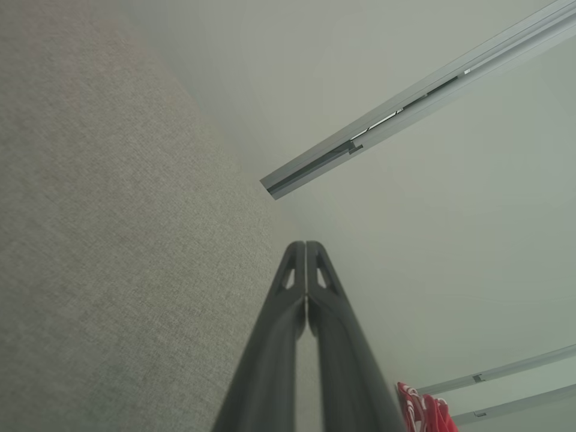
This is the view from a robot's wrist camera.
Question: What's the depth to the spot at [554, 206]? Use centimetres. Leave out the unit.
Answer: 68.7

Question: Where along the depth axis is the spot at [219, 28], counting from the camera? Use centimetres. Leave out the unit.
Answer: 58.8

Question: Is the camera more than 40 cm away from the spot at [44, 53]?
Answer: no

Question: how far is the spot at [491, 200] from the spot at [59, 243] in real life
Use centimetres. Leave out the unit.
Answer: 83.4

